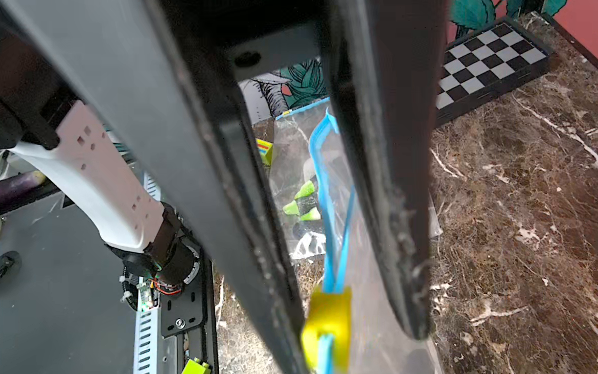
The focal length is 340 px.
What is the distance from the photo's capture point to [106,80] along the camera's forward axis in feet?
0.17

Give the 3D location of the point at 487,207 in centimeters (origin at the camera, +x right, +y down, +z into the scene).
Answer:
(27.7, 2.9, 48.1)

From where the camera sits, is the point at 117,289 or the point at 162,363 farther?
the point at 117,289

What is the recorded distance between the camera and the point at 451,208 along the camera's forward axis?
0.50m

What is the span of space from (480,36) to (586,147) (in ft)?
0.85

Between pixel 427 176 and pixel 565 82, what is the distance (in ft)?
2.19

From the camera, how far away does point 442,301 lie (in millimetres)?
431

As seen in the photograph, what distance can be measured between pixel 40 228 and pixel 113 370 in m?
0.38

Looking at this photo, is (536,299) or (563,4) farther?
(563,4)

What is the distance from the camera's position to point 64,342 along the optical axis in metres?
0.57

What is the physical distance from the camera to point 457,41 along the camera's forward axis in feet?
2.07

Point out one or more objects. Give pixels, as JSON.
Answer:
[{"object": "rigid slider", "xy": [326, 326]}]

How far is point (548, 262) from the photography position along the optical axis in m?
0.41

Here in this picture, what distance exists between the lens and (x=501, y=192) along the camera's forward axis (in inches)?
19.19

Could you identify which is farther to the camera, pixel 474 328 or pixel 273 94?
pixel 273 94

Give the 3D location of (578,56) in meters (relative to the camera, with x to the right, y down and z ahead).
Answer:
(0.484, -0.208, 0.577)

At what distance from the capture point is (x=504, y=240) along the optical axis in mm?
448

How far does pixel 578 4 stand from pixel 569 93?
172 mm
